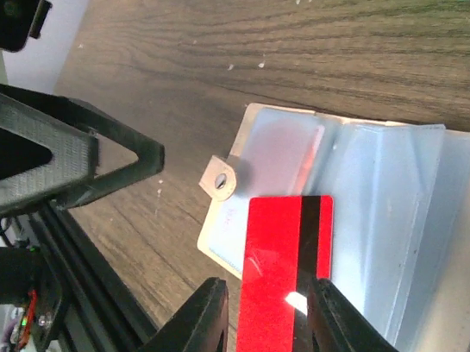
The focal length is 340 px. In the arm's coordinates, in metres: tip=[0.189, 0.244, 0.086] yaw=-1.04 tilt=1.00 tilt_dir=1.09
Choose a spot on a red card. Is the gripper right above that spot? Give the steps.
Red card: pixel (290, 229)
Going straight down, the gripper lands at: (364, 300)
Gap right in the image ≈ -0.036 m
Gap up in the image ≈ 0.034 m
Image right, in the arm's axes = (cos(yaw), sin(yaw)) = (cos(-1.04), sin(-1.04)) = (0.506, -0.862)
Image up, in the arm's axes = (-sin(yaw), cos(yaw)) = (0.862, 0.506)
Move = gap right × image right + gap up × image up = -0.036 × (0.506, -0.862) + 0.034 × (0.862, 0.506) = (0.011, 0.048) m
New position = tip + move = (0.189, 0.244) + (0.011, 0.048) = (0.200, 0.292) m
Distance to move = √(0.011² + 0.048²) = 0.049 m
Lined up (within 0.02 m)? 0.049 ≥ 0.02, so no
